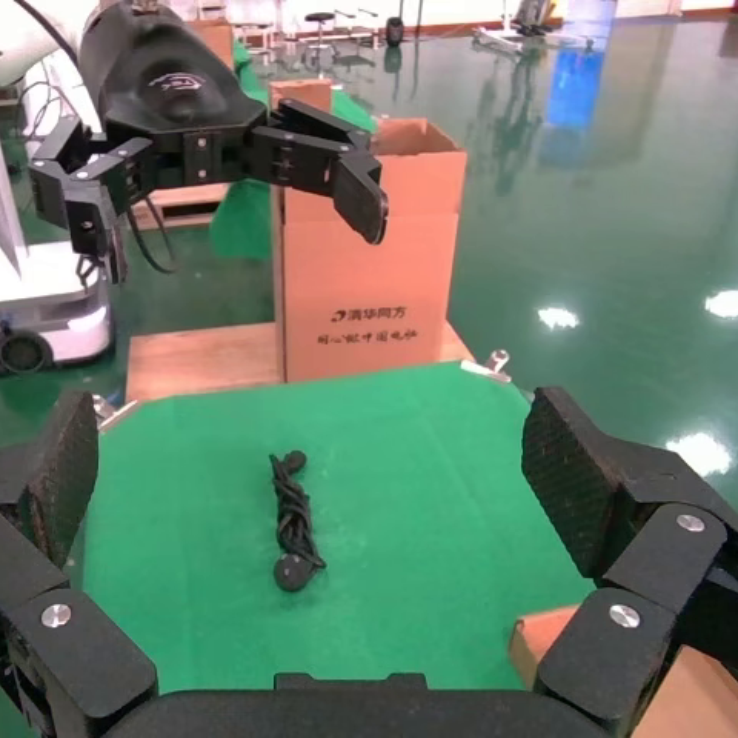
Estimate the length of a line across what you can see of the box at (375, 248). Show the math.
True size ≈ 39.5 cm
Edges: (278, 252), (453, 246)
Size in the image = sqrt((453 - 278)^2 + (252 - 246)^2) = 175 px
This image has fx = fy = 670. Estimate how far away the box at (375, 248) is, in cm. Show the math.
Distance from the camera = focal length * true size / size in the image = 670 * 39.5 / 175 = 151.2 cm
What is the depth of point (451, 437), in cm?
87.3
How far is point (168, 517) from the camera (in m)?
0.780
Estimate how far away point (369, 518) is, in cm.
76.1
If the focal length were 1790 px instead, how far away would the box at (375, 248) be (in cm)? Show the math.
Distance from the camera = focal length * true size / size in the image = 1790 * 39.5 / 175 = 404.0 cm
